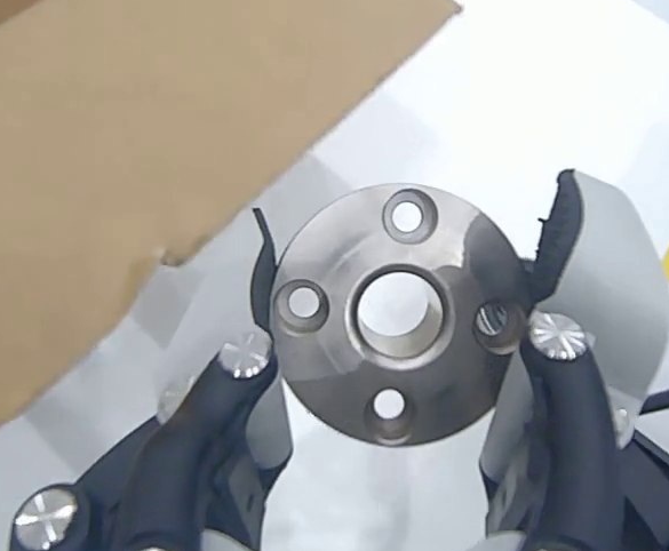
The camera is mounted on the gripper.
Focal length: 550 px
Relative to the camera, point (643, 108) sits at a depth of 40.3 centimetres.
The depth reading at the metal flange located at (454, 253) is 11.8 centimetres.
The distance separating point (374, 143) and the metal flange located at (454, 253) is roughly 27.5 centimetres.
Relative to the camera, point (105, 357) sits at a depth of 32.7 centimetres.
